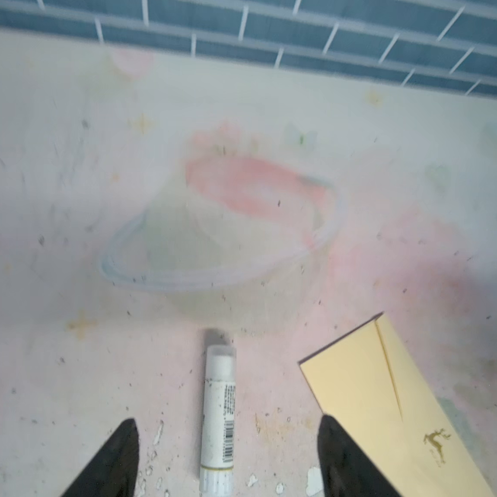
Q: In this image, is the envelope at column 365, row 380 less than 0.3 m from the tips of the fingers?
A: yep
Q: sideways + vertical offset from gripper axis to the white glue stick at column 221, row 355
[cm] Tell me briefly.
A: It's 0.2 cm to the left and 9.2 cm down.
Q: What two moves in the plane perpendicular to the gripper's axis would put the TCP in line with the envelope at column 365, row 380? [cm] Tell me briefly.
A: Shift 13.4 cm to the right and 12.9 cm down.
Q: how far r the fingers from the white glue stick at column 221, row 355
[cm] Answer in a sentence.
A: Measured from the fingertips, the white glue stick at column 221, row 355 is 15.8 cm away.
